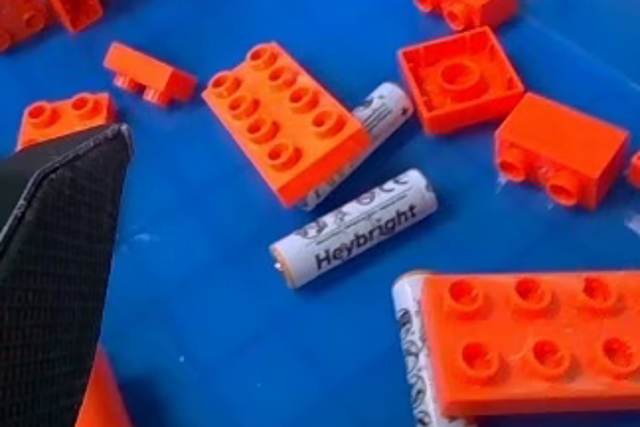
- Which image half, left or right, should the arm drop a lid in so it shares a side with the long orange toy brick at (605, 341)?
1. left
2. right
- 2.
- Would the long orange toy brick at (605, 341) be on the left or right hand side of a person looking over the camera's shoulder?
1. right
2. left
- 1.
